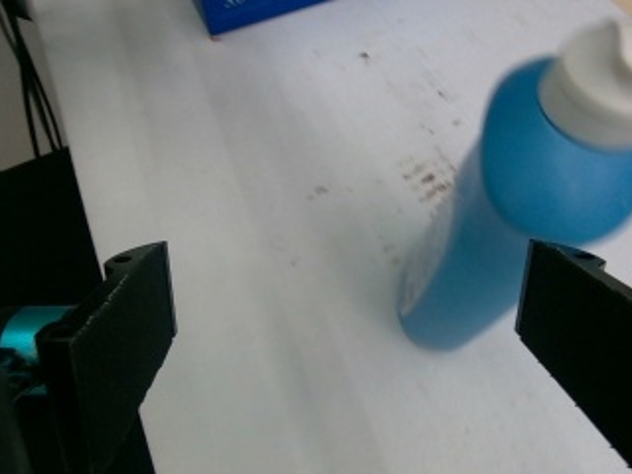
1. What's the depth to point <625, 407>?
2.9 inches
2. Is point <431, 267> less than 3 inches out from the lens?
no
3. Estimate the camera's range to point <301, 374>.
10.2 inches
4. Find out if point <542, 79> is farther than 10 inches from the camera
no
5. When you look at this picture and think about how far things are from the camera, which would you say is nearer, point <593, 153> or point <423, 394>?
point <593, 153>
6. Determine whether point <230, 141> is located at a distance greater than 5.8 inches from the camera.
yes
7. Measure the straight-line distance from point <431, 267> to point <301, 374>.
4.3 inches
